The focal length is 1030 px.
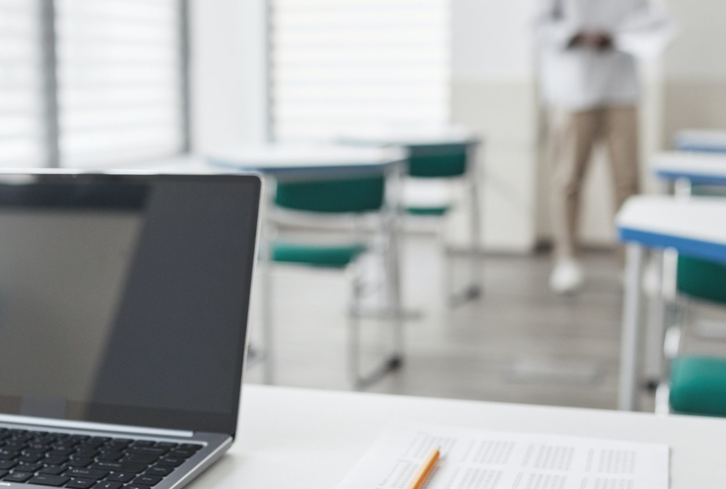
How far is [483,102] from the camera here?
6.35m

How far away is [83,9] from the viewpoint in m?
5.21

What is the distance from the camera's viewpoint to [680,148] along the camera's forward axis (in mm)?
4537

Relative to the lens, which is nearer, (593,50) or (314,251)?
(314,251)

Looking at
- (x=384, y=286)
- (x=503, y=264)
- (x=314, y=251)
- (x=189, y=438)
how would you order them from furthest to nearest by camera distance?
(x=503, y=264), (x=384, y=286), (x=314, y=251), (x=189, y=438)

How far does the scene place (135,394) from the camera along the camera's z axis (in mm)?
851

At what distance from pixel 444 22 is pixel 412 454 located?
6.02m

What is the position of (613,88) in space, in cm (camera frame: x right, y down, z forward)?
(123, -76, 514)

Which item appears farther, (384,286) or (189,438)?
(384,286)

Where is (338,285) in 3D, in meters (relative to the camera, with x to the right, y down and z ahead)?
(-0.13, 0.21, 5.39)

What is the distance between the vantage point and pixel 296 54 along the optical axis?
22.6ft

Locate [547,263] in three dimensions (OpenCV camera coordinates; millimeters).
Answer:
(1070, 112, 6041)

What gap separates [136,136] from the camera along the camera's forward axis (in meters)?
5.96

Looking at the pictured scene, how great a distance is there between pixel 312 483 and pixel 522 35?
5716 mm

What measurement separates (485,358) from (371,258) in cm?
172

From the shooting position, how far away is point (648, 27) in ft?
15.3

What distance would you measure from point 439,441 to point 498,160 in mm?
5636

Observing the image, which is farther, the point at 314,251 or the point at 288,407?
the point at 314,251

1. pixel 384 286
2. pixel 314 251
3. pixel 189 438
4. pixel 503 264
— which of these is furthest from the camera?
pixel 503 264

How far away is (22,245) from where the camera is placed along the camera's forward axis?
92cm

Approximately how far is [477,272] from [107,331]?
14.2 feet

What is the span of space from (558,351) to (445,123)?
282 centimetres

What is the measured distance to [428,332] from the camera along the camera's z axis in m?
4.37
